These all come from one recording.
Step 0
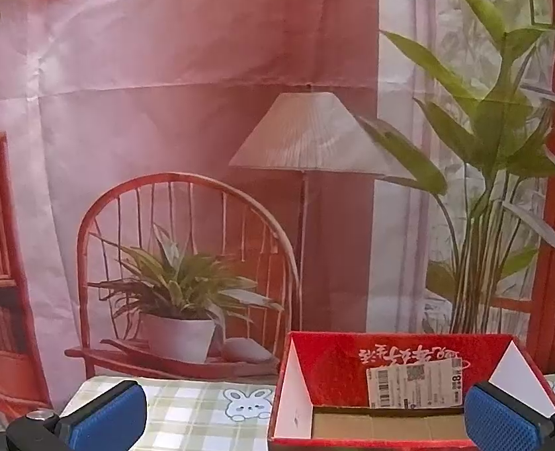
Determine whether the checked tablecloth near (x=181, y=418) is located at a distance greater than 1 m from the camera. No
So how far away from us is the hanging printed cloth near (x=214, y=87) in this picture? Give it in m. 0.744
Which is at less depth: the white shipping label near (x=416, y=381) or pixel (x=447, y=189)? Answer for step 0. white shipping label near (x=416, y=381)
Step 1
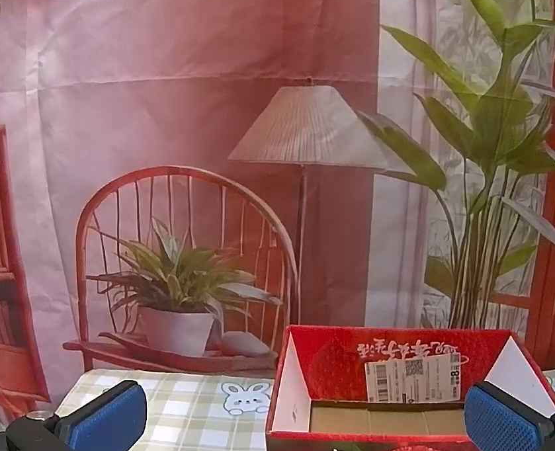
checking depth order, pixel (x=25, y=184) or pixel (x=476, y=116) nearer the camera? pixel (x=476, y=116)
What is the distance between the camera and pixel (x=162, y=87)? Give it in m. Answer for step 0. 0.756
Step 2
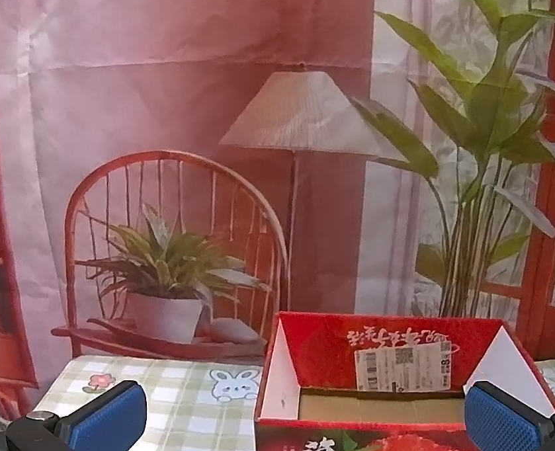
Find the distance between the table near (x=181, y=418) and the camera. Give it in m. 0.606
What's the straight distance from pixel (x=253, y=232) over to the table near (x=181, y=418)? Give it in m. 0.315
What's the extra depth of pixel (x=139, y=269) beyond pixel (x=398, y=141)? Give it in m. 0.112
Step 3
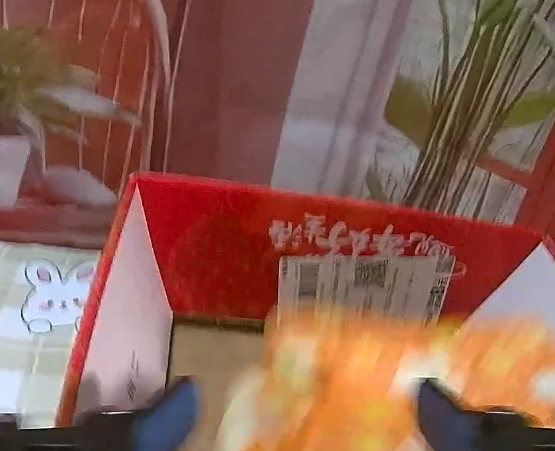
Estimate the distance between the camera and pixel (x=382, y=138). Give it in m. 0.483
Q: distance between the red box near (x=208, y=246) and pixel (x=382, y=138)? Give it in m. 0.236
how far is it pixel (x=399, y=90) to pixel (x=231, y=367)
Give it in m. 0.296
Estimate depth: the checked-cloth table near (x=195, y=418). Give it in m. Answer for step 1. 0.636
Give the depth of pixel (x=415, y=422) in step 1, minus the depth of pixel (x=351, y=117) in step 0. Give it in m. -0.119
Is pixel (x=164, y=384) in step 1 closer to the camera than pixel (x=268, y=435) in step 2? No
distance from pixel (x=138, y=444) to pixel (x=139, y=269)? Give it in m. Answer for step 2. 0.349
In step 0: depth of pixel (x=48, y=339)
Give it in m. 0.903
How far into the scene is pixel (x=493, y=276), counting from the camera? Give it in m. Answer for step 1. 0.748
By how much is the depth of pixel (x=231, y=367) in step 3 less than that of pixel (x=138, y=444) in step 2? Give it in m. 0.207
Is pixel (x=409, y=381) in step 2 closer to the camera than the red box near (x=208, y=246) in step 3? No
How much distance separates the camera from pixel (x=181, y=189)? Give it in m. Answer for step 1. 0.792
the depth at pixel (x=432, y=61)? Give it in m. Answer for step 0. 0.686
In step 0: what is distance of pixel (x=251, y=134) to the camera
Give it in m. 0.753
